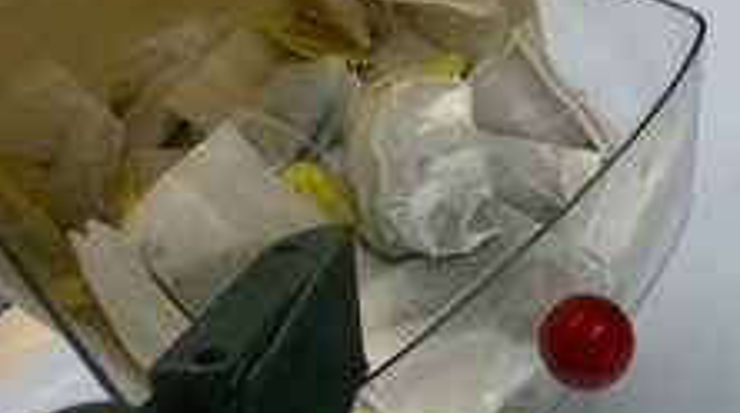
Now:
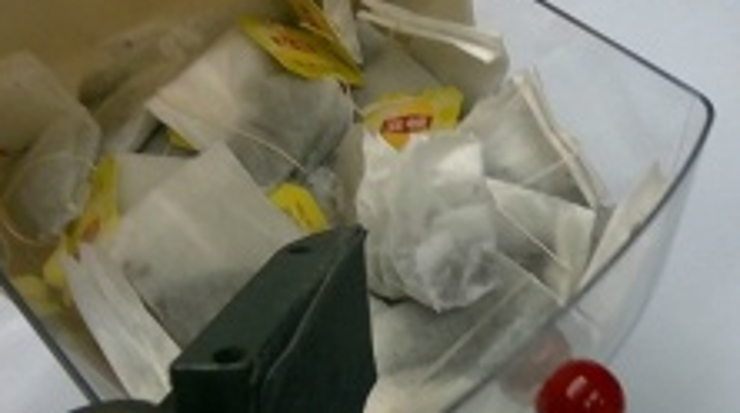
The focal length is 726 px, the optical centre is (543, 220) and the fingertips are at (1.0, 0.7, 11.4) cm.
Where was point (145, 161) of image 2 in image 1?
[165, 155]
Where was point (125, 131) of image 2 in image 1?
[148, 130]
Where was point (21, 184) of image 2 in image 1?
[54, 188]
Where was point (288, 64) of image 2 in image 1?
[293, 49]
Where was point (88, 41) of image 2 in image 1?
[113, 50]
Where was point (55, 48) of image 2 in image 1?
[80, 56]
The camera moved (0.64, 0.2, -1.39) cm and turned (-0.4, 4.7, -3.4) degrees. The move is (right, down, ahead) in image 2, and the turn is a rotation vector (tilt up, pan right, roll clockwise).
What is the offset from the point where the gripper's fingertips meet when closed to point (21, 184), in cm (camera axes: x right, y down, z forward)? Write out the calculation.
Same point in image 1: (54, 188)
Lens distortion: too large to triangulate
Depth ≈ 18.0 cm
Right of the camera ≈ -13.1 cm
Down from the camera ≈ -0.9 cm
Offset = (right, down, depth) − fingertips = (-13.1, -0.9, 18.0) − (1.0, 0.7, 11.4) = (-14.1, -1.6, 6.6) cm
Between the fingers? no
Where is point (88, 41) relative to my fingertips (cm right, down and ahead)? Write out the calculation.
Same point in image 1: (113, 50)
Lens distortion: too large to triangulate
Depth ≈ 19.3 cm
Right of the camera = (x − centre x) × depth / focal length = (88 − 543) × 19.3 / 726 = -12.1 cm
Down from the camera = (y − centre y) × depth / focal length = (41 − 220) × 19.3 / 726 = -4.8 cm
Offset = (right, down, depth) − fingertips = (-12.1, -4.8, 19.3) − (1.0, 0.7, 11.4) = (-13.1, -5.5, 7.9) cm
Between the fingers? no
